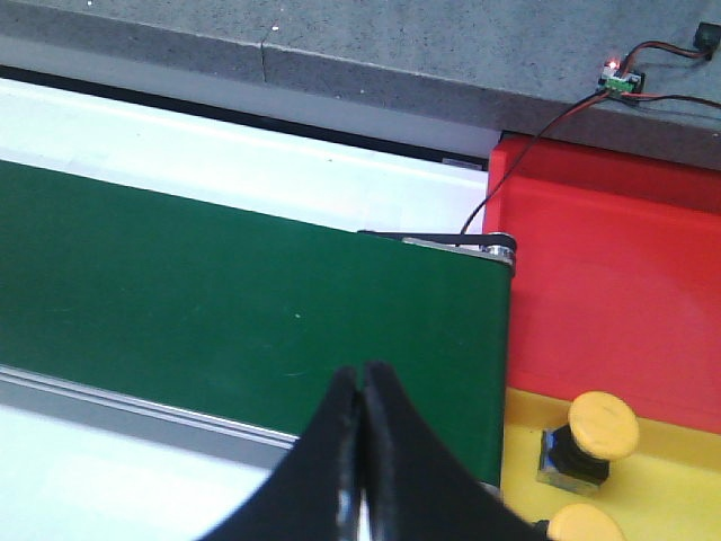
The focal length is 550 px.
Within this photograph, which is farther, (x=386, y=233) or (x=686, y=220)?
(x=686, y=220)

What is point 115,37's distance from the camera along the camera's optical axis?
50.1 centimetres

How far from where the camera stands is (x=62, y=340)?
0.326 metres

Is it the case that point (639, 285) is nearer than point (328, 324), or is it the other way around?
point (328, 324)

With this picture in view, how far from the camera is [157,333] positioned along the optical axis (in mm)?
333

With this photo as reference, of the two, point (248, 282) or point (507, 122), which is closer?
point (248, 282)

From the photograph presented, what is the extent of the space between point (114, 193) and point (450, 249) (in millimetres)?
241

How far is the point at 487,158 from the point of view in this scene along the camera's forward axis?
1.753 feet

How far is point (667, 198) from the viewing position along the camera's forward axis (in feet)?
1.678

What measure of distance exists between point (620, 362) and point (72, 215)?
0.405 meters

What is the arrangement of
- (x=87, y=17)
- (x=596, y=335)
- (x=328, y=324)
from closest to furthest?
(x=328, y=324), (x=596, y=335), (x=87, y=17)

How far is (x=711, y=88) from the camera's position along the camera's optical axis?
476 millimetres

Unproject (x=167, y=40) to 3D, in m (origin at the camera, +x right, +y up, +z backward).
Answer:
(-0.166, 0.191, -0.491)

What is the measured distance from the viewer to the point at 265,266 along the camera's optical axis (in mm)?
367

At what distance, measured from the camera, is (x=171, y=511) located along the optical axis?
1.114 feet

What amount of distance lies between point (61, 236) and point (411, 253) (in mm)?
235

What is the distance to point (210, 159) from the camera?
524 mm

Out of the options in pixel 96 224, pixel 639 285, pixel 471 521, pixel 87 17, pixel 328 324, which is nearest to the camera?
pixel 471 521

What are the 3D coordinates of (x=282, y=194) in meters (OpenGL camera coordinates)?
(-0.067, 0.057, -0.501)

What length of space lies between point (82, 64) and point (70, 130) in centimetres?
6.9

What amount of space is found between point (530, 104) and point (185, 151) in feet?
1.031

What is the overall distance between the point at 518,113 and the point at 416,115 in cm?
8.8

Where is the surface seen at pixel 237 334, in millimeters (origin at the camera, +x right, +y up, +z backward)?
(-72, -46, -336)
